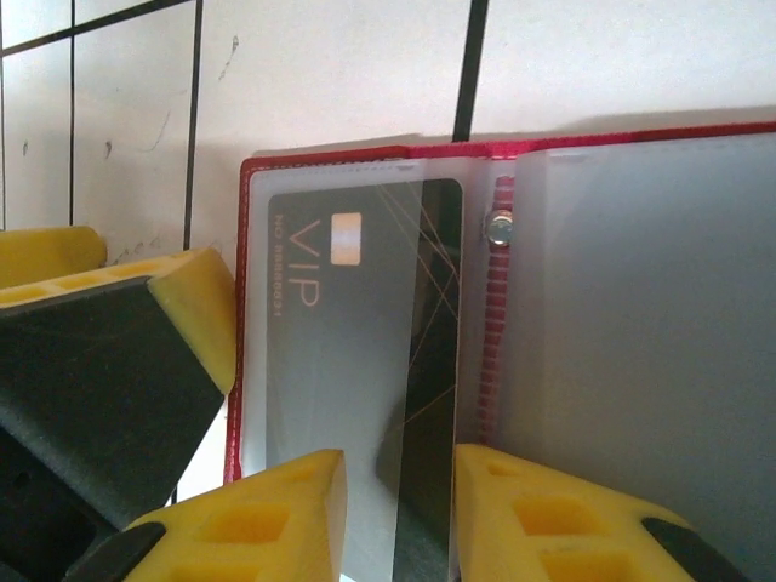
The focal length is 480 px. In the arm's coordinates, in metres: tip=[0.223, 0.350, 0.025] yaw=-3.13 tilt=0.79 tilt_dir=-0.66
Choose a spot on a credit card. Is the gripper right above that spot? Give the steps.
Credit card: at (365, 257)
Where the gripper would land: (416, 463)
Offset right in the picture ≈ -0.011 m
Offset up in the picture ≈ 0.042 m
Picture right, in the arm's axes = (cos(yaw), sin(yaw)) = (cos(-3.13), sin(-3.13)) = (-1.000, -0.012)
Picture up, in the arm's axes = (-sin(yaw), cos(yaw)) = (0.012, -1.000)
Move = offset right × picture right + offset up × picture up = -0.011 × (-1.000, -0.012) + 0.042 × (0.012, -1.000) = (0.012, -0.042) m
Goal = tip + move = (0.223, 0.350) + (0.012, -0.042) = (0.235, 0.308) m
Length of the move = √(0.012² + (-0.042)²) = 0.044 m
Lined up (within 0.02 m)? 0.044 ≥ 0.02, so no
